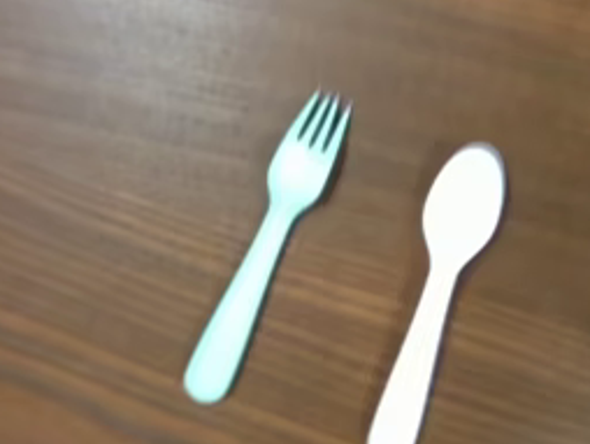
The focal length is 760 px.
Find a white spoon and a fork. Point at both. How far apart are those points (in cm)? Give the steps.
White spoon: pixel (468, 194), depth ≈ 33.9 cm
Fork: pixel (307, 152), depth ≈ 33.7 cm
Offset in the image plane ≈ 7.4 cm
Depth offset = 33.9 − 33.7 = 0.2 cm
Distance = √(offset in the image plane² + depth offset²) = √(7.4² + 0.2²) = 7.4 cm
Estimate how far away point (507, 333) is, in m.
0.356
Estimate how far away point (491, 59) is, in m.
0.333
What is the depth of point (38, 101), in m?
0.347
